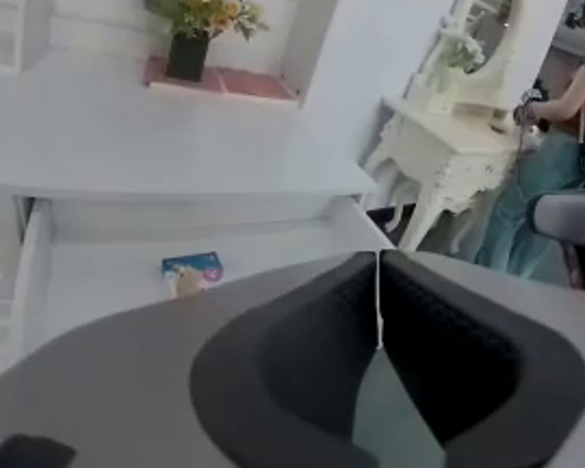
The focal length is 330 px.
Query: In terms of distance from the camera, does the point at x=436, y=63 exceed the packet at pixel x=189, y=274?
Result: Yes.
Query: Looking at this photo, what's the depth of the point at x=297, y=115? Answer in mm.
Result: ~833 mm.
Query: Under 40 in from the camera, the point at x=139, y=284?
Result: Yes.
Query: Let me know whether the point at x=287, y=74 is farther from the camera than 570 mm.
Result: Yes.
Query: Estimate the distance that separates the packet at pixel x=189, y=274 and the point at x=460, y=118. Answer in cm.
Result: ~132.9 cm.
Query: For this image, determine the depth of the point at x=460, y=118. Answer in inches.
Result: ~51.4 in.
